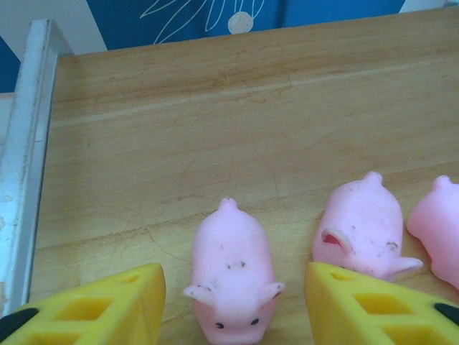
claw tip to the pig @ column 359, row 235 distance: 2 inches
